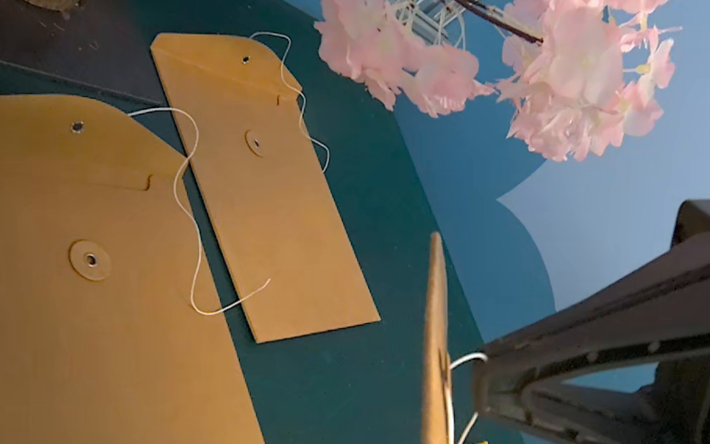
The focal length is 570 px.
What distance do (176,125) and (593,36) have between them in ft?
1.012

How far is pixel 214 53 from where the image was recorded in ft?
1.682

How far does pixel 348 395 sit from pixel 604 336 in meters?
0.362

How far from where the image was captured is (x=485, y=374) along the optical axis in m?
0.146

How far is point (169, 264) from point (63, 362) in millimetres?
96

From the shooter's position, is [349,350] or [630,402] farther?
[349,350]

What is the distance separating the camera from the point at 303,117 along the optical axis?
598mm

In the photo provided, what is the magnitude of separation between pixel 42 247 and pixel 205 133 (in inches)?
6.70

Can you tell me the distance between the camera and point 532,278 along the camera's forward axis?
747mm

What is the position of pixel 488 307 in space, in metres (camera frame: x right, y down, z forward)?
(0.188, 0.115, 0.768)

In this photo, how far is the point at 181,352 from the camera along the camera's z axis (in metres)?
0.369

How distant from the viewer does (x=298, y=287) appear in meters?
0.483

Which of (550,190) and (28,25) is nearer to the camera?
(28,25)

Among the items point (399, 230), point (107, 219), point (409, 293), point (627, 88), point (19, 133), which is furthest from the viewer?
point (399, 230)

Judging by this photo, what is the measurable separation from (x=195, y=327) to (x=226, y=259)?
0.063 meters

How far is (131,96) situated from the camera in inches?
17.18

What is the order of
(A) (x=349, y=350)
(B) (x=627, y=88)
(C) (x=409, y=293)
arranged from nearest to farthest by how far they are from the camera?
(B) (x=627, y=88)
(A) (x=349, y=350)
(C) (x=409, y=293)

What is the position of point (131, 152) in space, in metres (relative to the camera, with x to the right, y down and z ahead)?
(-0.137, -0.037, 0.392)

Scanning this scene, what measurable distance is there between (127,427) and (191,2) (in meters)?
0.357

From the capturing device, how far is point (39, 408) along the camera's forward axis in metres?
0.294

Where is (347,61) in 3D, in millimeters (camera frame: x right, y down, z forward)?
(-2, -79, 330)

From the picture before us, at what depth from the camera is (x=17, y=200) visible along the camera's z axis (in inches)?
13.29

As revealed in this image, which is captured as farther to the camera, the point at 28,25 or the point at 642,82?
the point at 28,25
